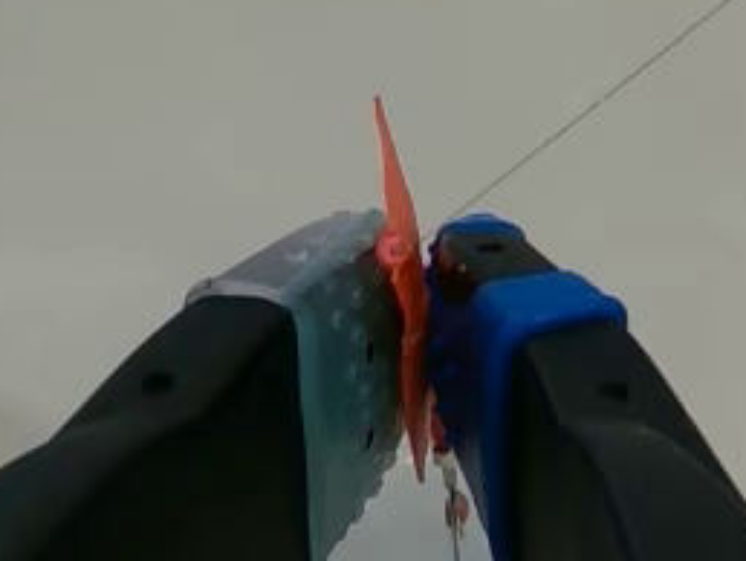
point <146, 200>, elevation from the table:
0 mm
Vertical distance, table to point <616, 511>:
206 mm
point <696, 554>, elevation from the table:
208 mm
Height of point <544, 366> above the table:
196 mm
